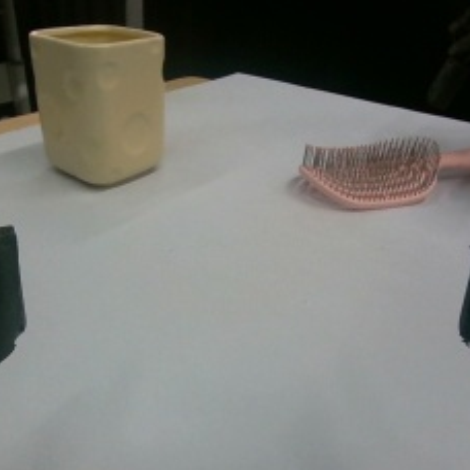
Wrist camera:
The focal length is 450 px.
<question>How wide should I open the fingers to get around the cup? [centimeters] Round it. Spell it out.</question>
<answer>Ten centimetres.</answer>
<question>which one closer to camera, the pink hairbrush or the cup?</question>
<answer>The cup.</answer>
<question>I want to know how far the cup located at (x=97, y=60) is from the pink hairbrush located at (x=380, y=174). [centimeters] Round it. Spell it out.</question>
<answer>Twenty-four centimetres.</answer>
